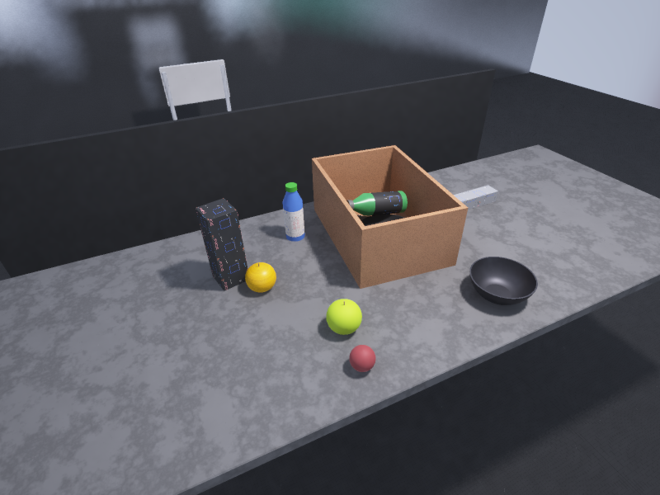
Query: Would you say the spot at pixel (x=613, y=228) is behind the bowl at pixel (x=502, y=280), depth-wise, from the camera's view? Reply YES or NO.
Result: YES.
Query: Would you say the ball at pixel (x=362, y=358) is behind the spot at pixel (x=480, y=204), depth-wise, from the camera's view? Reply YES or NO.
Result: NO.
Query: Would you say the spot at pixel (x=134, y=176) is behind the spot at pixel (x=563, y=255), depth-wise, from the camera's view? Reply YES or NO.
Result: YES.
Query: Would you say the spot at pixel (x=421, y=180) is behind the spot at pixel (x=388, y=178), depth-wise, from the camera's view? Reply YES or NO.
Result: NO.
